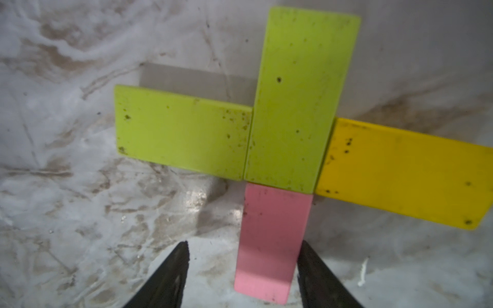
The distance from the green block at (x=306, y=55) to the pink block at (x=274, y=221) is 6.3 cm.
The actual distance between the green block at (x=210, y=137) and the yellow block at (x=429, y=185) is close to 8.4 cm.
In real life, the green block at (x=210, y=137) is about 5.8 cm long.
